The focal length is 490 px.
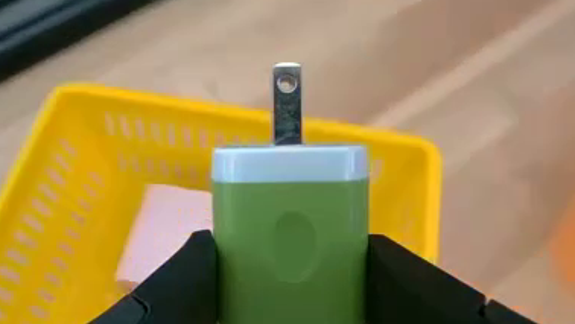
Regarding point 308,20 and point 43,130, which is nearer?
point 43,130

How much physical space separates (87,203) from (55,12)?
12.6 cm

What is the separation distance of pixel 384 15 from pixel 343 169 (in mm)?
228

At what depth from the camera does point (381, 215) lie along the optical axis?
8.06 inches

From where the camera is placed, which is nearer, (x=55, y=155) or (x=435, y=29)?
(x=55, y=155)

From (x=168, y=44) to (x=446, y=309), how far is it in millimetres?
248

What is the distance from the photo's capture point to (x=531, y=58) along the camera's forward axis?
28.9 cm

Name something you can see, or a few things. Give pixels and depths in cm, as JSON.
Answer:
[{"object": "green charger", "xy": [289, 242], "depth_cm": 9.8}, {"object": "yellow bin", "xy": [14, 291], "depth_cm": 17.5}, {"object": "pink block", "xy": [163, 230], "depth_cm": 19.9}]

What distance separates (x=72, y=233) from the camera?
205 millimetres

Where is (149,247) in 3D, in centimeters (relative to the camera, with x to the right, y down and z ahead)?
(-5.6, 3.5, 19.4)

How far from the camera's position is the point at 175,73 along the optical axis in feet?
0.892

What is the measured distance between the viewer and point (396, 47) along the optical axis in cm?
28.9

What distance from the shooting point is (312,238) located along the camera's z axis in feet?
0.321

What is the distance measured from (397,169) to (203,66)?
13.4 cm

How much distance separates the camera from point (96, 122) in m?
0.206

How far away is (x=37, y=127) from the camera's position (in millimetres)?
186

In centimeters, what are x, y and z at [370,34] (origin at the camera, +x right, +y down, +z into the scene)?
(4.7, -7.4, 29.5)

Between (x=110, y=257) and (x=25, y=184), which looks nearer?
(x=25, y=184)
